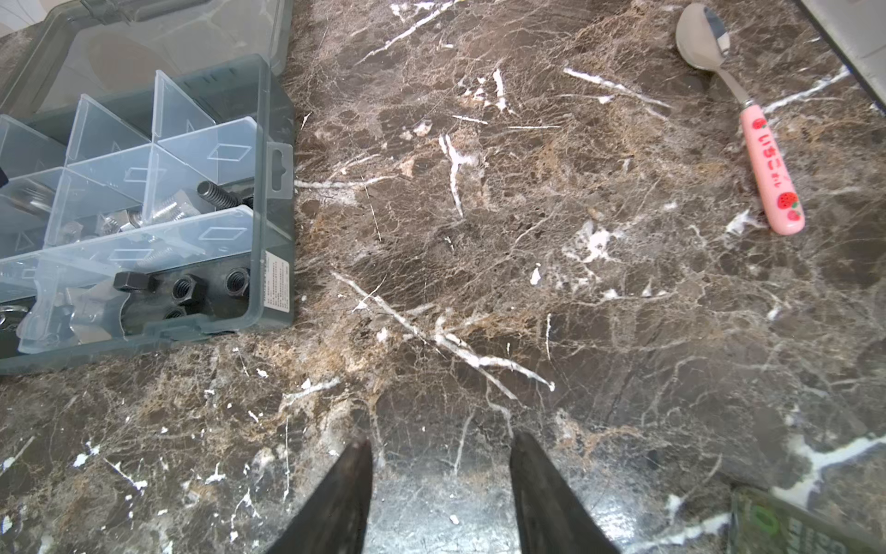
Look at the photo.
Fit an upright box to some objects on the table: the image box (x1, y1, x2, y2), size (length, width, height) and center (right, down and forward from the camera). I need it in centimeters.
pink handled spoon: [676, 3, 805, 235], [17.6, 3.4, 1.8], [20.5, -11.0, 21.5] cm

